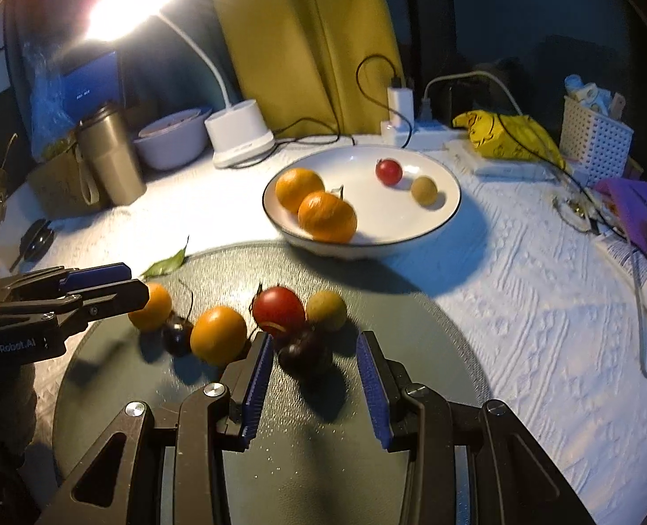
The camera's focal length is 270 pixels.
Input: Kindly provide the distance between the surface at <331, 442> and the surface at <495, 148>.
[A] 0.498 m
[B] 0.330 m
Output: [B] 0.330 m
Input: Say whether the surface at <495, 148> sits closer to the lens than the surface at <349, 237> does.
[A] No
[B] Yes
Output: [A] No
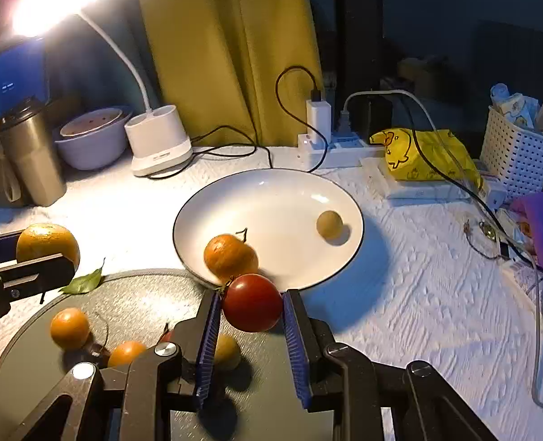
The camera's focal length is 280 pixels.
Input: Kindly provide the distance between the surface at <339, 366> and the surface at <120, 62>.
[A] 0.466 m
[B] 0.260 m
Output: [A] 0.466 m
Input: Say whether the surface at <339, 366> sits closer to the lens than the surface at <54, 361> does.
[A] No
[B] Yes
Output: [B] Yes
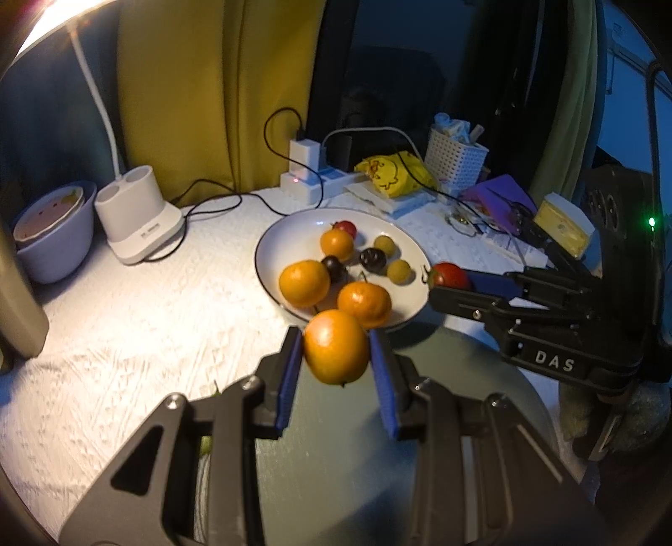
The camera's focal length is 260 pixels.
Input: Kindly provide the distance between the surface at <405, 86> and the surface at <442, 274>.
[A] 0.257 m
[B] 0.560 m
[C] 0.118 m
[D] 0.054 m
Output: [B] 0.560 m
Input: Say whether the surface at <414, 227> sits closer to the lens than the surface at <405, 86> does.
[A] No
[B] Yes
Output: [B] Yes
